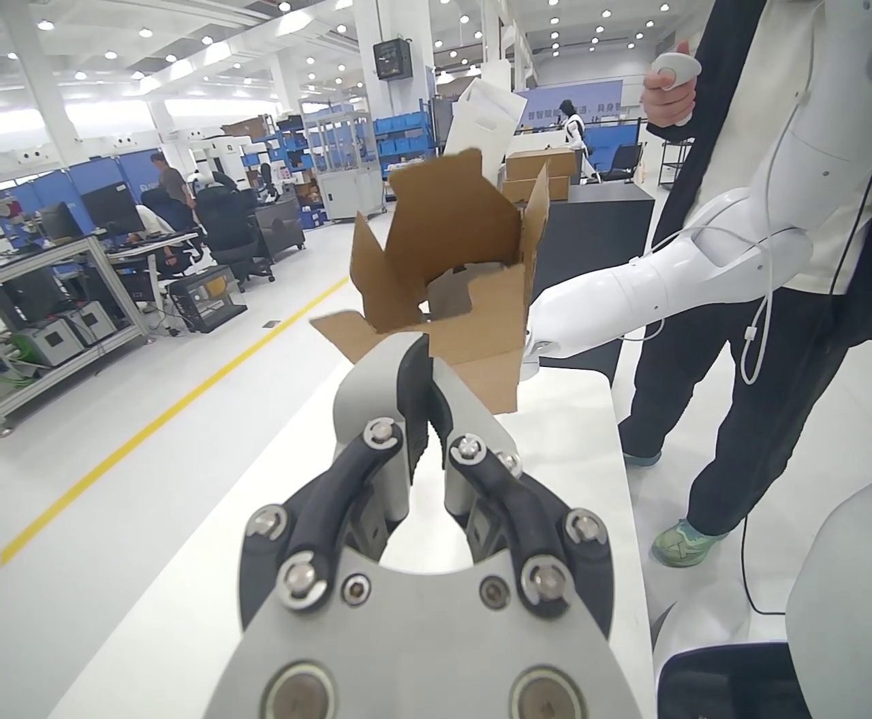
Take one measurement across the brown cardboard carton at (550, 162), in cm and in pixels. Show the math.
Actual size ≈ 21.0 cm
Edge pixels: (506, 167), (576, 160)
Size in pixels = √((576 - 506)² + (167 - 160)²) = 70 px
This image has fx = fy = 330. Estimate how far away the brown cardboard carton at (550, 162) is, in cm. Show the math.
Distance from the camera = focal length × actual size / size in pixels = 330 × 21.0 / 70 = 99.0 cm
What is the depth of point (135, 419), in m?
1.800
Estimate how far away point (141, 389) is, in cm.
205.1
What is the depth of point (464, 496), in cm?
8.6
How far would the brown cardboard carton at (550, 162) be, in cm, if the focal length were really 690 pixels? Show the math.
Distance from the camera = focal length × actual size / size in pixels = 690 × 21.0 / 70 = 207.0 cm
